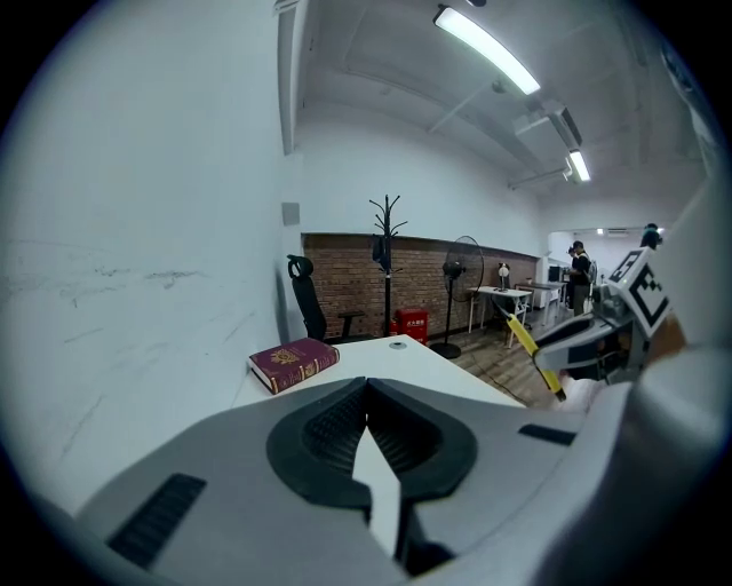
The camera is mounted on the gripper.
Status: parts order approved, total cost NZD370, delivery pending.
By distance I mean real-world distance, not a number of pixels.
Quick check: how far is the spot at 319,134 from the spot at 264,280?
Approximately 1.89 m.

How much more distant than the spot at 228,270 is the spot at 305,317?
Approximately 0.66 m.

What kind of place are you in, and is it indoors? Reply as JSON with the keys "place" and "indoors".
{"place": "office or workshop", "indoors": true}

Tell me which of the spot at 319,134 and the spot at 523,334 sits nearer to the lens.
The spot at 523,334.

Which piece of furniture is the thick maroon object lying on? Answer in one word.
Table

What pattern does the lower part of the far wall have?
Brown brickwork

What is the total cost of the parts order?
The parts order costs NZD370 in total.

